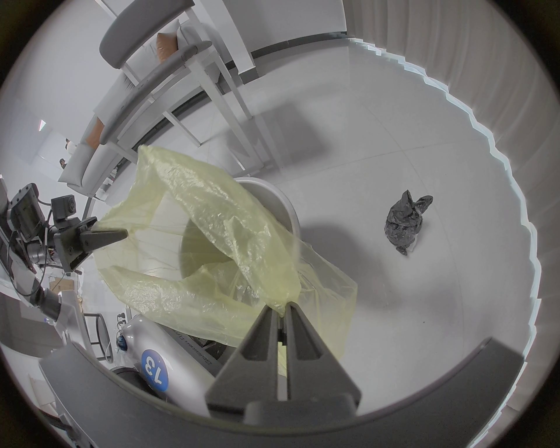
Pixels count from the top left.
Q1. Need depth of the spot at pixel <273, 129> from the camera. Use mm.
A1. 612

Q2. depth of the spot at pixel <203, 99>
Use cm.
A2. 102.1

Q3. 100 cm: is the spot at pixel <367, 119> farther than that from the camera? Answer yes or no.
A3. no

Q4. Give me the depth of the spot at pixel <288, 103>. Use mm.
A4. 651

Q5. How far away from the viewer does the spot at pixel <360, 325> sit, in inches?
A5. 12.7

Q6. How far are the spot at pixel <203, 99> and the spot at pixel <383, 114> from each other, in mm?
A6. 1404

